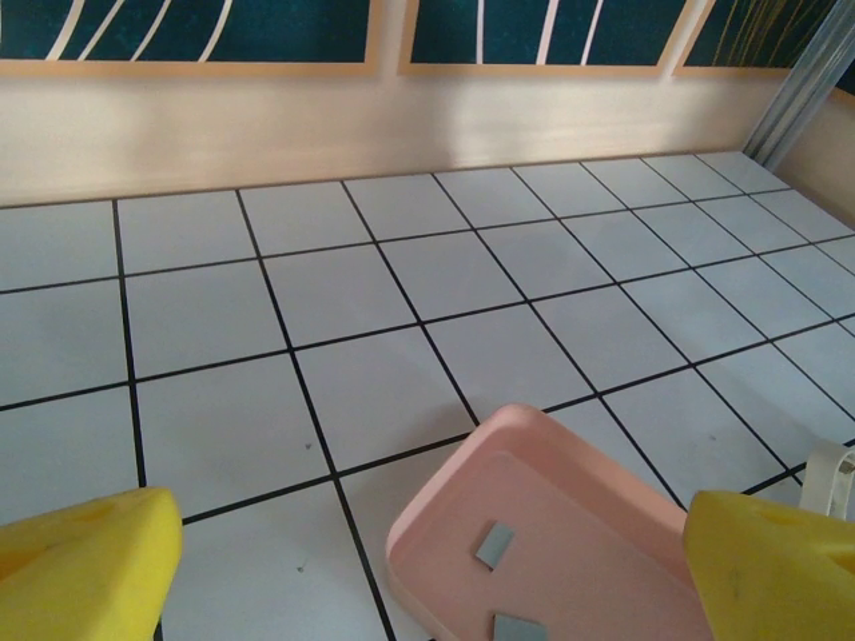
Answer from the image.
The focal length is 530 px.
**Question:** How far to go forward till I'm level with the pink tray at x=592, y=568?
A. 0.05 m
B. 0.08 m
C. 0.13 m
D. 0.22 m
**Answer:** C.

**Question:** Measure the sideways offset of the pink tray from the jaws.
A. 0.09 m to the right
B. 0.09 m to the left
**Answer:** A.

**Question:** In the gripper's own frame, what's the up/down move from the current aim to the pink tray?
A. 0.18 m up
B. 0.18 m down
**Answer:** B.

